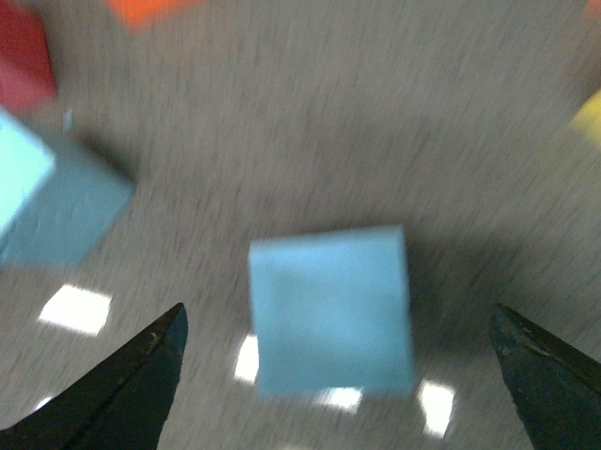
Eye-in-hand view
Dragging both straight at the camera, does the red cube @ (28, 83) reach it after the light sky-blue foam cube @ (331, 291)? yes
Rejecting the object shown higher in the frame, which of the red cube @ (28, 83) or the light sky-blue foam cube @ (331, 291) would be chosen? the light sky-blue foam cube
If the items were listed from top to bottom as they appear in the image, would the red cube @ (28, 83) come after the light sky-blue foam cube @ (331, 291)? no
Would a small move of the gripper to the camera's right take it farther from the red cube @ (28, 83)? yes
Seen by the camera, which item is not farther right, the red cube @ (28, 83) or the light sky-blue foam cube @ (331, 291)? the red cube
